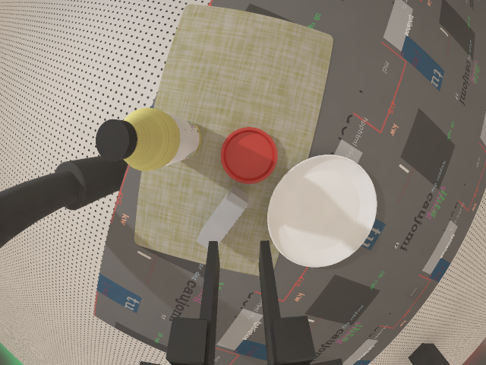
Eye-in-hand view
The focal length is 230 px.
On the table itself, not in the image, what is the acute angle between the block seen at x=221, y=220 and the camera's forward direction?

About 34°

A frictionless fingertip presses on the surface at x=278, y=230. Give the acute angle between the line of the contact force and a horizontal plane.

About 67°

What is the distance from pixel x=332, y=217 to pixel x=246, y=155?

About 17.2 cm

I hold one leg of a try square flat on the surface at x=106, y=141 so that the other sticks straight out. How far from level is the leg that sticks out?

About 90°

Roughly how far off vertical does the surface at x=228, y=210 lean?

About 90°

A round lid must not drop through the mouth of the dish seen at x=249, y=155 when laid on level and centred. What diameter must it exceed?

About 7.3 cm

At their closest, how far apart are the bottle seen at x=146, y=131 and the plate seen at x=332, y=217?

About 12.5 cm

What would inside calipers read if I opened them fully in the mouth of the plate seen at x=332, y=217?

About 18.2 cm

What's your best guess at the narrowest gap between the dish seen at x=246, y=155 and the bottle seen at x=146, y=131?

About 3.3 cm

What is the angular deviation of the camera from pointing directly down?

About 11°

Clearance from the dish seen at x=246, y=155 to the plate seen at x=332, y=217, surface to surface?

About 1.6 cm

